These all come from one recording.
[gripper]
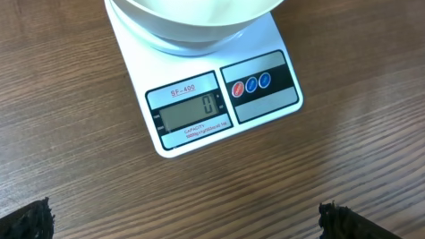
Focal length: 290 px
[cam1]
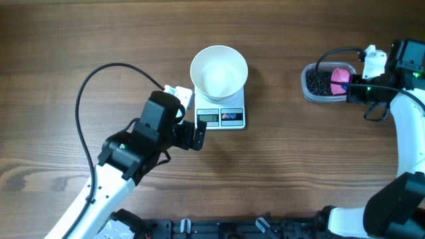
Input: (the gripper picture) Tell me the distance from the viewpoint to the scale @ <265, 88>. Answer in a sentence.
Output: Relative to the camera, the scale @ <265, 88> sits at a depth of 11.0 inches.
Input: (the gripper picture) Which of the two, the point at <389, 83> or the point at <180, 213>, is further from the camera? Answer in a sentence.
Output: Of the point at <389, 83> and the point at <180, 213>, the camera is farther from the point at <389, 83>.
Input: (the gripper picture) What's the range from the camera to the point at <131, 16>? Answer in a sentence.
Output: The point at <131, 16> lies at roughly 8.2 inches from the camera.
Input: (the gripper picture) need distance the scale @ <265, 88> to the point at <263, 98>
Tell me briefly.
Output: Straight-line distance, the scale @ <265, 88> to the point at <263, 98>: 0.4 inches.
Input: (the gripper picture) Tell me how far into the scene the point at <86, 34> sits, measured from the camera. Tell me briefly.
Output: The point at <86, 34> is at a depth of 10.6 inches.
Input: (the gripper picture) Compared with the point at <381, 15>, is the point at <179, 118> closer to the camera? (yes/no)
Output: Yes.
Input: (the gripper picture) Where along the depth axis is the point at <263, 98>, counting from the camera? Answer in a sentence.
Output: Along the camera's viewing axis, the point at <263, 98> is 11.0 inches out.
